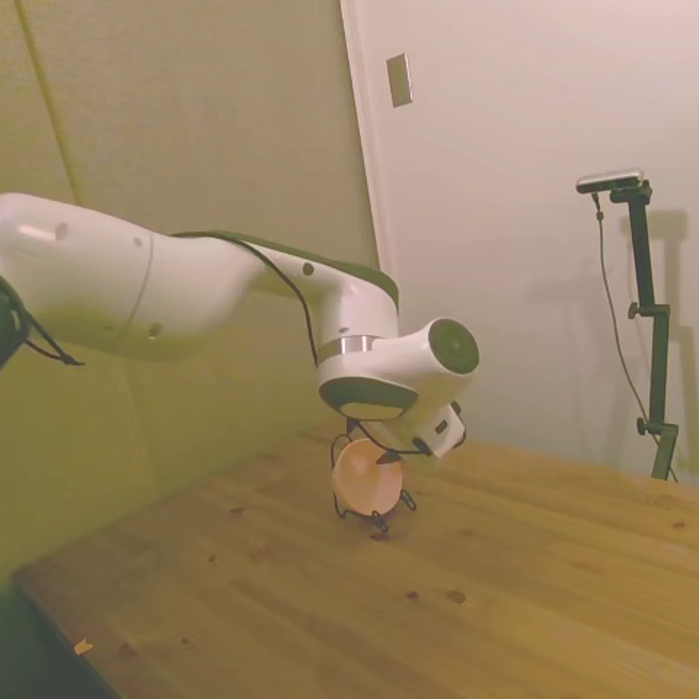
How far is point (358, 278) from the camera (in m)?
0.647
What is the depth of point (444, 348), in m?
0.605
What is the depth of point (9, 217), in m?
0.390
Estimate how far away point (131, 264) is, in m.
0.433
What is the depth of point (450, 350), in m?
0.610
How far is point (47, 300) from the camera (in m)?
0.404
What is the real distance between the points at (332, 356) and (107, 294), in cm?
23.5
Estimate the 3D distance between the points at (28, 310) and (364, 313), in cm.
31.2
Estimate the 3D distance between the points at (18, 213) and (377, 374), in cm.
33.3
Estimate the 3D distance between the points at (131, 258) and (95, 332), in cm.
6.3
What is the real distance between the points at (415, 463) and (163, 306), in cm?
43.8
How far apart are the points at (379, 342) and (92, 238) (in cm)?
28.4
